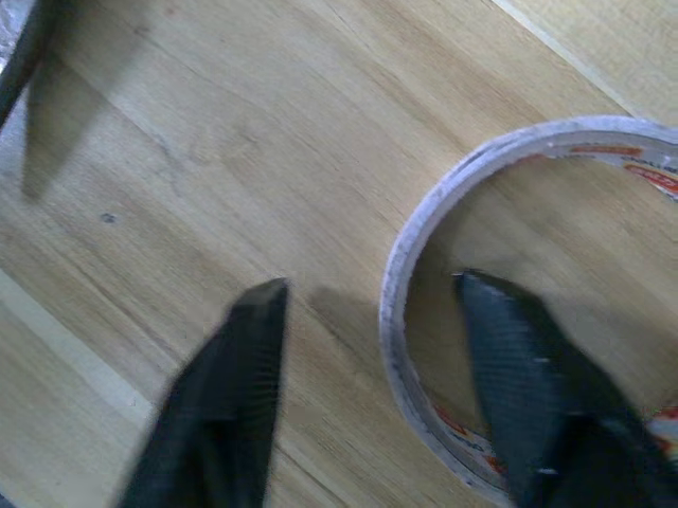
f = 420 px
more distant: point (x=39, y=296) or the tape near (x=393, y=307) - point (x=39, y=296)
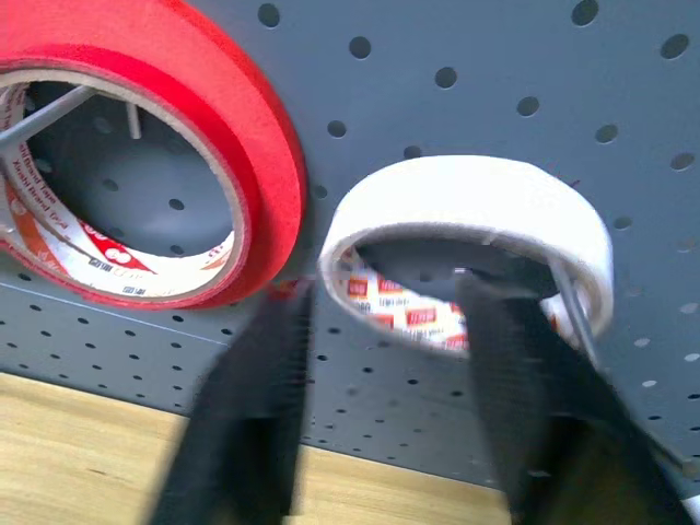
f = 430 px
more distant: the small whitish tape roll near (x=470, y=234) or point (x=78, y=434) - point (x=78, y=434)
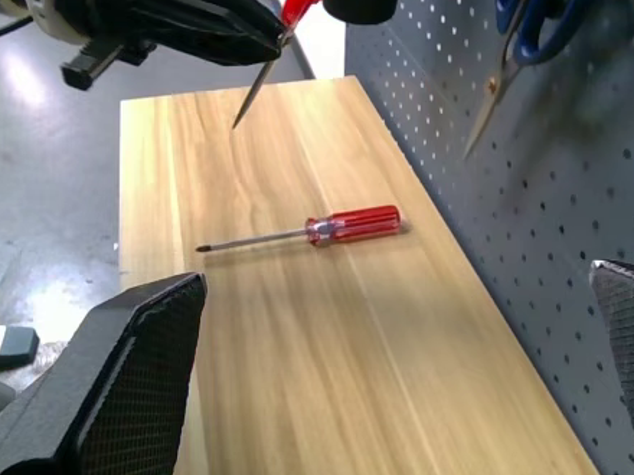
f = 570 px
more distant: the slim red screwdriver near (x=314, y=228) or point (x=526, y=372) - the slim red screwdriver near (x=314, y=228)
